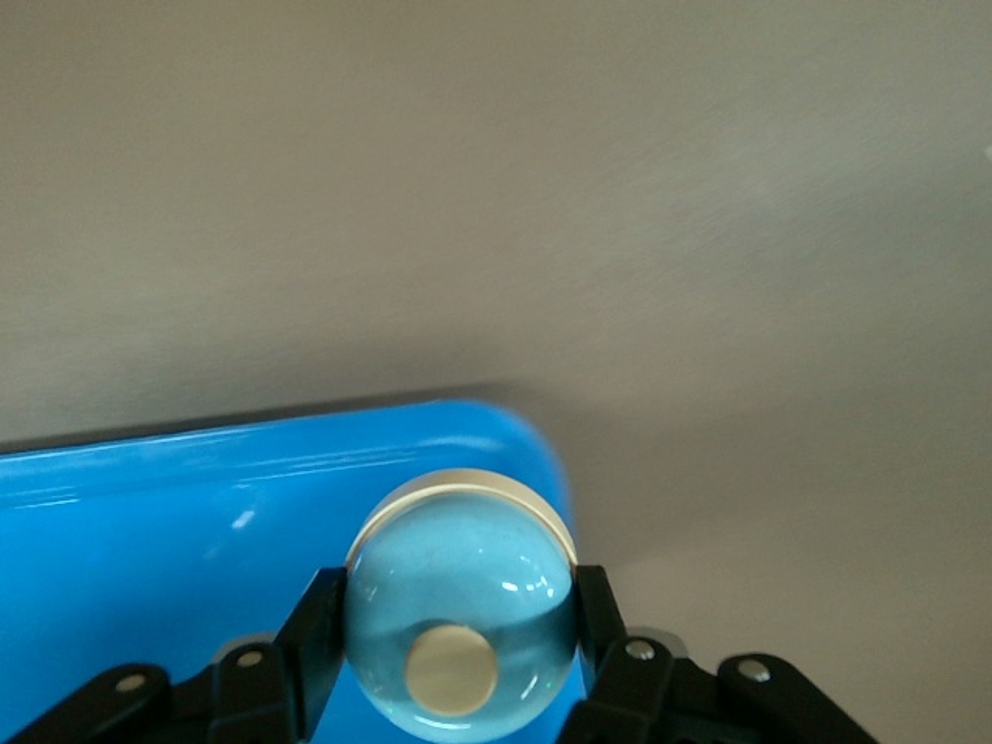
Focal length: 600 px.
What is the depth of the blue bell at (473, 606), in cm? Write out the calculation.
Physical size ~ 5.3 cm
Edge pixels: (344, 606), (574, 606)
Size in pixels = 574 - 344 = 230 px
Distance = focal length * physical size / size in pixels = 600 * 5.3 / 230 = 13.8 cm
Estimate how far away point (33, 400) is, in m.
0.224
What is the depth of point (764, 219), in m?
0.221
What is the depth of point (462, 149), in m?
0.217
